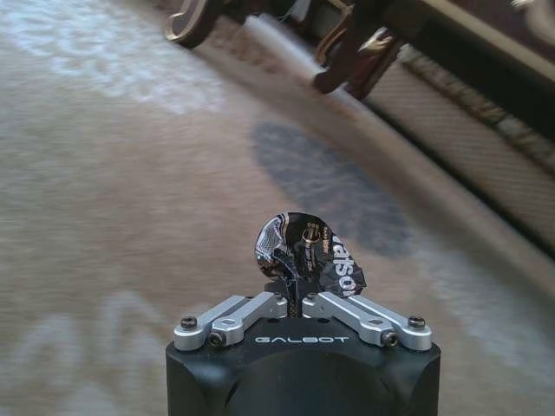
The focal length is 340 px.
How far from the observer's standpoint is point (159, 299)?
250 millimetres

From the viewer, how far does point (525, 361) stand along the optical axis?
51.5cm

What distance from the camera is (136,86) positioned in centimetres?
49.0

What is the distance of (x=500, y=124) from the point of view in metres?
1.289

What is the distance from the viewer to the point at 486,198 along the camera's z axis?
1.455 metres

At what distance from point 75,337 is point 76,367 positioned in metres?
0.018

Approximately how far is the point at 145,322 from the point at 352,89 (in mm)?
1610

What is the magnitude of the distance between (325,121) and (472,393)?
0.761 m

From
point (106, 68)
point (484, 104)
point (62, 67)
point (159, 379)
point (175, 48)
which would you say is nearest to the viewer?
point (159, 379)

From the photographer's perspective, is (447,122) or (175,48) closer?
(175,48)

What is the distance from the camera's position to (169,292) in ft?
0.852

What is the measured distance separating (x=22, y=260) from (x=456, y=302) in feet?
1.867

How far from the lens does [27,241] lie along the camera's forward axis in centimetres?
22.8

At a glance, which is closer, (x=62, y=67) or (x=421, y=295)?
(x=62, y=67)

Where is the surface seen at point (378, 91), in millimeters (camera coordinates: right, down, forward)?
(485, -549, 1562)

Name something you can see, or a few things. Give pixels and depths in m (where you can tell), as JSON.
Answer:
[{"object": "trash", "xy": [308, 256]}, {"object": "floor", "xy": [113, 190], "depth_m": 0.308}]

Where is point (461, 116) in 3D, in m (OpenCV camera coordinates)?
(0.762, -0.380, 1.364)

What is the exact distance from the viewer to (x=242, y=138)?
557 mm
